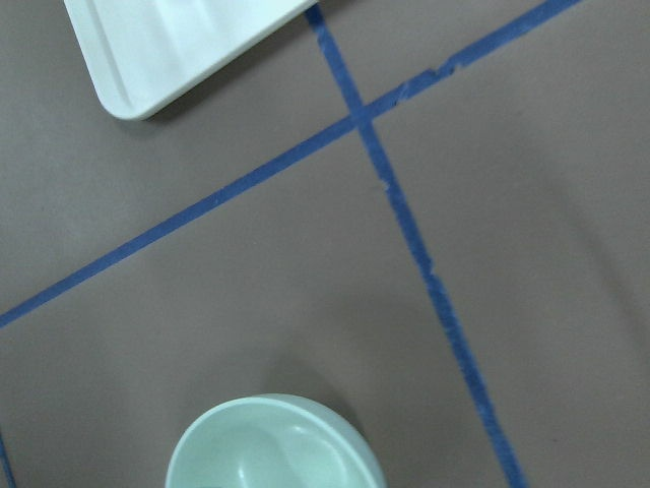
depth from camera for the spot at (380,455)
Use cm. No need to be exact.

It's 29 centimetres away.

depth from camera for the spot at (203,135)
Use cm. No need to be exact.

It's 33 centimetres away.

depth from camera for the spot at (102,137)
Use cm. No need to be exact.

It's 36 centimetres away.

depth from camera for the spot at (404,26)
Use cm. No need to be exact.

It's 28 centimetres away.

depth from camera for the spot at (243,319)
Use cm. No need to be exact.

It's 32 centimetres away.

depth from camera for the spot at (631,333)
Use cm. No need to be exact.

It's 24 centimetres away.

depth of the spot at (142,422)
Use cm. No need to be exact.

Somewhere near 35 centimetres.

